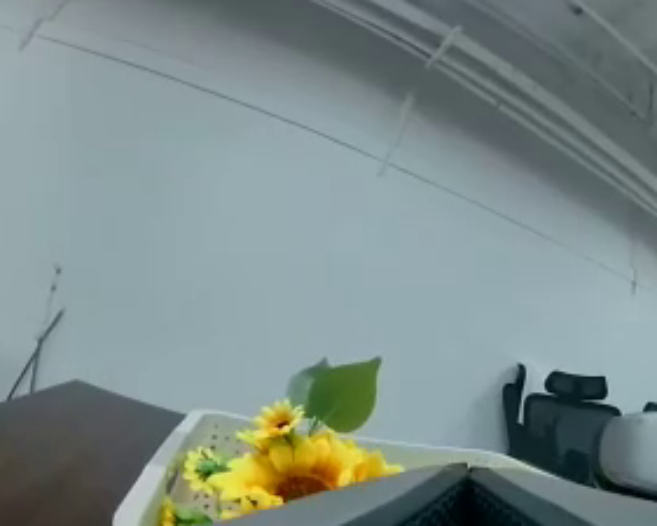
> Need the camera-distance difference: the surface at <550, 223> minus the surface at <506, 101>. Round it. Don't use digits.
One foot.
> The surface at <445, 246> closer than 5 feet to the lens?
No.
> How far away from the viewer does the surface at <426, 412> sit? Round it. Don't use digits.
Six feet.
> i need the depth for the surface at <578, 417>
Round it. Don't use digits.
Four feet.
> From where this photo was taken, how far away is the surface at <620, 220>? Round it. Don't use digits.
Eight feet.
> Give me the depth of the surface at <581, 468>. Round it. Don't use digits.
Four feet.
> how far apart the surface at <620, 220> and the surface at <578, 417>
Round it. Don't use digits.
Seven feet.
